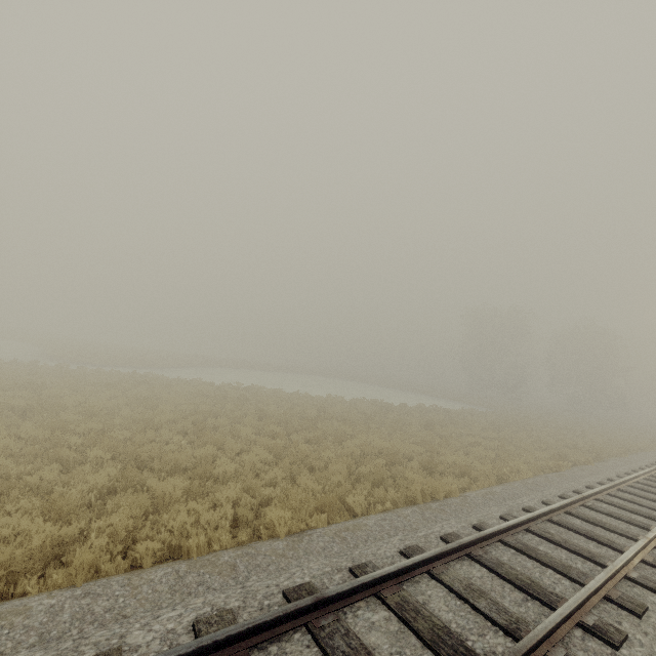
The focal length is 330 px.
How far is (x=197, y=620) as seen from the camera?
3.50 m

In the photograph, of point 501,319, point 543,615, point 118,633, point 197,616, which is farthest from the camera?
point 501,319

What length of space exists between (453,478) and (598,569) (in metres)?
5.24

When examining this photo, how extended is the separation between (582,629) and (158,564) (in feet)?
20.1

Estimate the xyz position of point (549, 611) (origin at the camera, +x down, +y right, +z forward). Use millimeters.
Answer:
(3868, 3029, 4477)

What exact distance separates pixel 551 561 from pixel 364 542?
10.6 feet

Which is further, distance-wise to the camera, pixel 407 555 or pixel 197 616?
pixel 407 555

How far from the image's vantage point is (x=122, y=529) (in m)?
5.20

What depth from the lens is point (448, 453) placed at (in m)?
13.1

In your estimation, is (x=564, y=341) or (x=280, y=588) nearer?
(x=280, y=588)

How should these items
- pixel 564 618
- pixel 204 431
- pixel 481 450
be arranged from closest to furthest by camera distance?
1. pixel 564 618
2. pixel 204 431
3. pixel 481 450

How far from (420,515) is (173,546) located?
4929mm

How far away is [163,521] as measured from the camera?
6.07 m

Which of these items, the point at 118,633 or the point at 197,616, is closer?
the point at 118,633

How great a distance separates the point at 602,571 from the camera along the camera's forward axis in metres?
5.66

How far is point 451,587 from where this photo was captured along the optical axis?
181 inches

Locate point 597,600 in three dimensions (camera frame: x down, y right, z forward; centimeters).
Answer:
(392, 388, 473)

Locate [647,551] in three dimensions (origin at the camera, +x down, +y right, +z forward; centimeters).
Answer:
(438, 625, 642)

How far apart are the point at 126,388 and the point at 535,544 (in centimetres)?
1833

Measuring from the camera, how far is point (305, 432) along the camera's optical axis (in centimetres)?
1330

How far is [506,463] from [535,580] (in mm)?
9384
